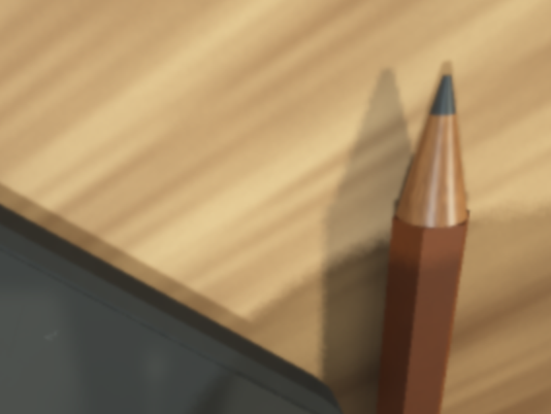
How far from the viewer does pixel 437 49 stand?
0.253ft

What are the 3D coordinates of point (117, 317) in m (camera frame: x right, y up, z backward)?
(-0.019, -0.013, -0.073)

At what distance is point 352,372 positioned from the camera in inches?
3.60

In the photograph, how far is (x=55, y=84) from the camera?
0.070m

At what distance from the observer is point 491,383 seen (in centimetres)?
9.6

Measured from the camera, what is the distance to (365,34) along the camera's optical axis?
0.075 meters

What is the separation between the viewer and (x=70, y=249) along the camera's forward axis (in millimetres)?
74

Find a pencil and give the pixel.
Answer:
(408, 413)

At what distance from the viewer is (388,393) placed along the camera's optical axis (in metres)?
0.086

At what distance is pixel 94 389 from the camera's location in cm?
7.6
